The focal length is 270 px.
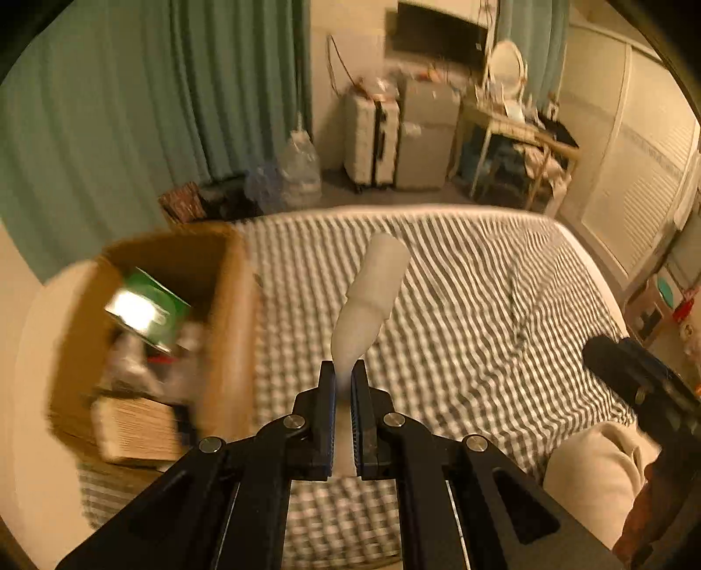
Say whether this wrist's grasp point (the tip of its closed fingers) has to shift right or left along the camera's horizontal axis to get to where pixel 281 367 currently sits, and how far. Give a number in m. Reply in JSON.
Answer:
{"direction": "left", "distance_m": 0.080}

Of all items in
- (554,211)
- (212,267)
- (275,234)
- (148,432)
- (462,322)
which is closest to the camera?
(148,432)

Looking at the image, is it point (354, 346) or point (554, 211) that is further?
point (554, 211)

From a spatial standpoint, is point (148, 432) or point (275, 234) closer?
point (148, 432)

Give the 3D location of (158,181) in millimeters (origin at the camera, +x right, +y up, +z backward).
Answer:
(-1109, 723, -1261)

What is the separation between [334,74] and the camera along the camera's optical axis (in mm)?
1374

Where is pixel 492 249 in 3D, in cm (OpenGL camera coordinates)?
(30.0, 10.0, -47.0)

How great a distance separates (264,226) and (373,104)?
1293 mm

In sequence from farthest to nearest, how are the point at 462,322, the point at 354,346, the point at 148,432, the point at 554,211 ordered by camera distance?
1. the point at 554,211
2. the point at 462,322
3. the point at 148,432
4. the point at 354,346

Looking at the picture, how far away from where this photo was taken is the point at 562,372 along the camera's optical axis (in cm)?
32.7

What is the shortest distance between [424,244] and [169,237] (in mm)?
419

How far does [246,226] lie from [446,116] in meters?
1.601

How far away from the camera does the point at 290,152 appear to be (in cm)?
136.0

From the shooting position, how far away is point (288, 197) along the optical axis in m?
1.542

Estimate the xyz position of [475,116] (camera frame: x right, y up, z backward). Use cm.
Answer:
(96.4, 131.2, -143.0)

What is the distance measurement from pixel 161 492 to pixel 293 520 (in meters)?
0.271

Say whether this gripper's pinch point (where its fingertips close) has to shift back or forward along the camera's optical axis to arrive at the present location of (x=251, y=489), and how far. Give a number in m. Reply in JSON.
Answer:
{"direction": "back", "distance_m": 0.082}

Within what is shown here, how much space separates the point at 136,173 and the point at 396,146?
1.510 metres

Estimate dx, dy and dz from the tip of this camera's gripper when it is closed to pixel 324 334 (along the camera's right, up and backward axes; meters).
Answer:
(-0.022, -0.013, -0.244)

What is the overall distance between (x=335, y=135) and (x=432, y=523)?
211.8cm

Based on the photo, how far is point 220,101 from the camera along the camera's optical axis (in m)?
1.413

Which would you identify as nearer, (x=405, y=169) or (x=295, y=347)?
(x=295, y=347)

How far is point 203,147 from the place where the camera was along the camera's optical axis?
1642 mm

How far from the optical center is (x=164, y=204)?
1306 millimetres

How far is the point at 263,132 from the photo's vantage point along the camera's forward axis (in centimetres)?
169.3

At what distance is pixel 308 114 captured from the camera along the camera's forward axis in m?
1.599

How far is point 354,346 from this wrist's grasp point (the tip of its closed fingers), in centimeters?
1.5
